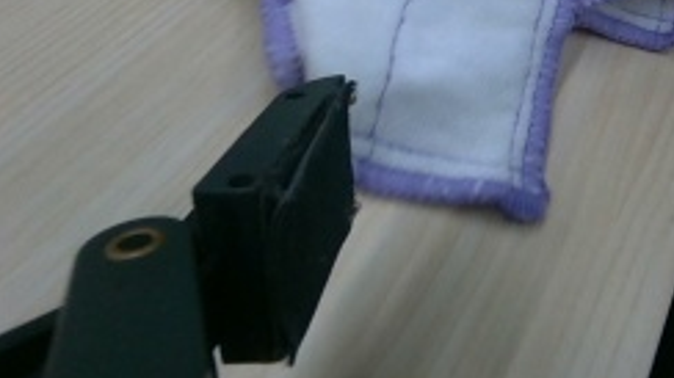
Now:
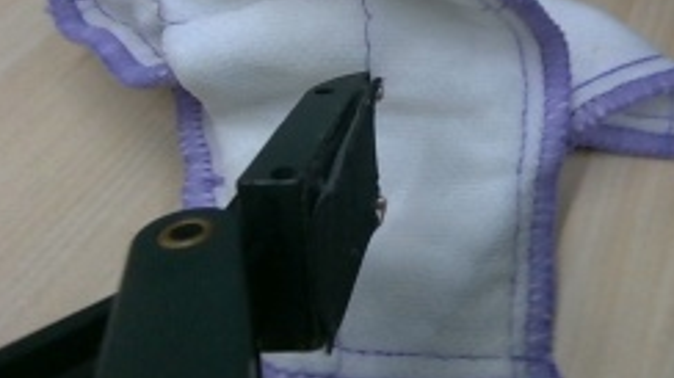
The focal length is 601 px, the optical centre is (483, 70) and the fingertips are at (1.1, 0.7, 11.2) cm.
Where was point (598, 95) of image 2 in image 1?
out of view
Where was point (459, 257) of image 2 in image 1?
[478, 84]
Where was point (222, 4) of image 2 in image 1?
out of view
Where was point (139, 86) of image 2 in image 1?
out of view
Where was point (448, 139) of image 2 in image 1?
out of view
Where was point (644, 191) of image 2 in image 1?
[628, 73]
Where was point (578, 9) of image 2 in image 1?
out of view
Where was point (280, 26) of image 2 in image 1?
out of view
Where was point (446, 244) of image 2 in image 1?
[471, 74]
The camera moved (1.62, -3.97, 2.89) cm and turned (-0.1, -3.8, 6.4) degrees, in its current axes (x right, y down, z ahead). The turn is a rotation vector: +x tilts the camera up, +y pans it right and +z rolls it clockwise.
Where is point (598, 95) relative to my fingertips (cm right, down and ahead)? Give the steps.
Same point in image 1: out of view, so can't triangulate
Depth by eye ≈ 14.9 cm
Right of the camera = (x - centre x) · depth / focal length = (598 - 483) · 14.9 / 601 = 2.9 cm
Down from the camera = (y - centre y) · depth / focal length = (95 - 70) · 14.9 / 601 = 0.6 cm
Offset = (right, down, depth) - fingertips = (2.9, 0.6, 14.9) - (1.1, 0.7, 11.2) = (1.8, -0.1, 3.7) cm
Between the fingers? no
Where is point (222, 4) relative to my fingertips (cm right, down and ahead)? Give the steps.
Same point in image 1: out of view, so can't triangulate
Depth by eye ≈ 13.5 cm
Right of the camera = (x - centre x) · depth / focal length = (222 - 483) · 13.5 / 601 = -5.9 cm
Down from the camera = (y - centre y) · depth / focal length = (4 - 70) · 13.5 / 601 = -1.5 cm
Offset = (right, down, depth) - fingertips = (-5.9, -1.5, 13.5) - (1.1, 0.7, 11.2) = (-7.0, -2.2, 2.3) cm
Between the fingers? no
